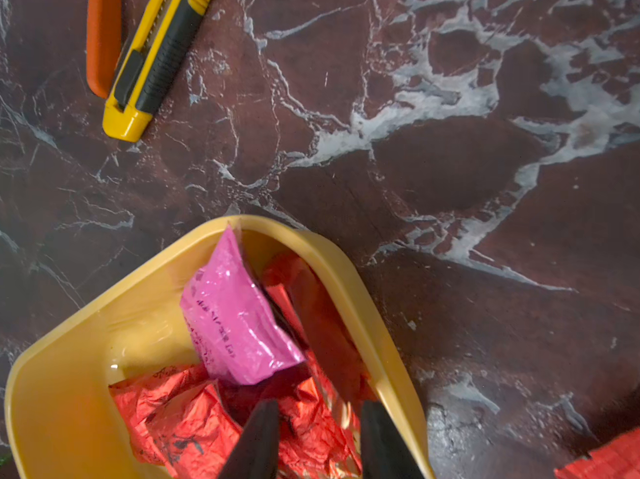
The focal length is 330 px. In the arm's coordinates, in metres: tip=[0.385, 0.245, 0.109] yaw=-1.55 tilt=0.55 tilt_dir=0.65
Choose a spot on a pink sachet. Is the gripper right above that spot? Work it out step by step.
Pink sachet: pixel (244, 347)
Spot straight below the gripper: (333, 392)
Offset right in the image ≈ -0.039 m
Offset up in the image ≈ 0.007 m
Image right, in the arm's axes = (cos(yaw), sin(yaw)) = (cos(-1.55), sin(-1.55)) = (0.021, -1.000)
Image up, in the arm's axes = (-sin(yaw), cos(yaw)) = (1.000, 0.021)
Move = offset right × image right + offset up × image up = -0.039 × (0.021, -1.000) + 0.007 × (1.000, 0.021) = (0.006, 0.039) m
Target = tip + move = (0.385, 0.245) + (0.006, 0.039) = (0.391, 0.284) m
Distance to move = √(0.006² + 0.039²) = 0.039 m
Lined up (within 0.02 m)? 0.039 ≥ 0.02, so no
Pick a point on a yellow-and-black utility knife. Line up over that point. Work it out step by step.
Yellow-and-black utility knife: pixel (153, 53)
Spot straight below the gripper: (333, 392)
Offset right in the image ≈ -0.136 m
Offset up in the image ≈ 0.149 m
Image right, in the arm's axes = (cos(yaw), sin(yaw)) = (cos(-1.55), sin(-1.55)) = (0.021, -1.000)
Image up, in the arm's axes = (-sin(yaw), cos(yaw)) = (1.000, 0.021)
Move = offset right × image right + offset up × image up = -0.136 × (0.021, -1.000) + 0.149 × (1.000, 0.021) = (0.146, 0.139) m
Target = tip + move = (0.385, 0.245) + (0.146, 0.139) = (0.531, 0.384) m
Distance to move = √(0.146² + 0.139²) = 0.202 m
Lined up before the move (within 0.02 m)? 0.202 ≥ 0.02, so no
